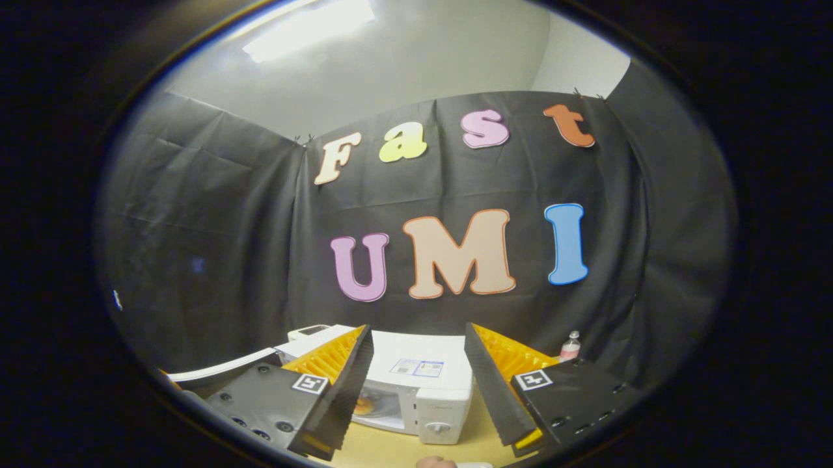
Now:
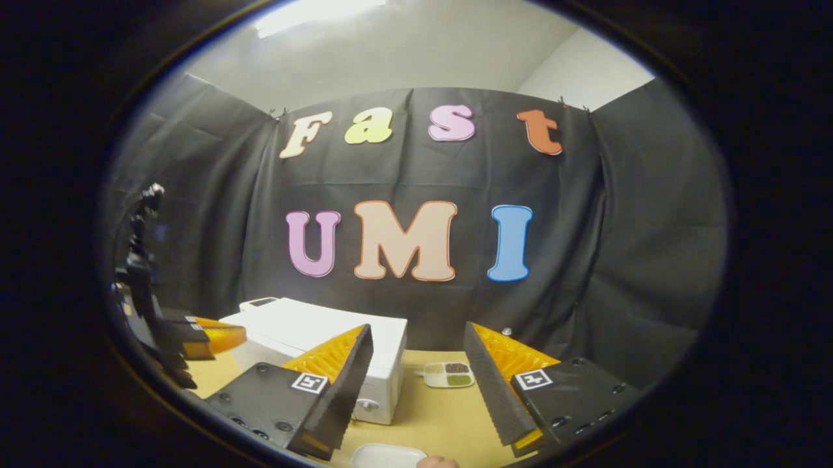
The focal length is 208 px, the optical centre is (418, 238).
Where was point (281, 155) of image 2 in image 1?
[316, 181]
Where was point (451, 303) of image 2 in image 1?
[515, 315]
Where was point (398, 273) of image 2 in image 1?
[456, 289]
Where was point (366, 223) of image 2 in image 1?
[417, 241]
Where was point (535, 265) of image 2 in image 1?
[594, 262]
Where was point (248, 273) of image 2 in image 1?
[296, 303]
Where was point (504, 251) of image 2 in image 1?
[561, 252]
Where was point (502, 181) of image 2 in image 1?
[548, 180]
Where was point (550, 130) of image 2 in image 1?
[578, 122]
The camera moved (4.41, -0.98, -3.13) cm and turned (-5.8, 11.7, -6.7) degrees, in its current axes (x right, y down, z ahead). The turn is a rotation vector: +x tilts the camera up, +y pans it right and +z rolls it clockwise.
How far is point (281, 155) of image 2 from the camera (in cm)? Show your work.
In image 1: (316, 181)
Lens distortion: too large to triangulate
Depth ≈ 80.8 cm
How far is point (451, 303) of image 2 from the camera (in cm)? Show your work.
In image 1: (515, 315)
Lens distortion: too large to triangulate
Depth ≈ 69.9 cm
